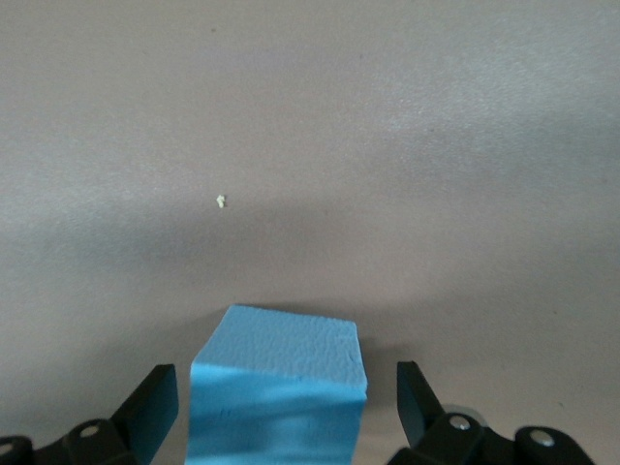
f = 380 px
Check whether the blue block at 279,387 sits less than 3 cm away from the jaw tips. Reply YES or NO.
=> NO
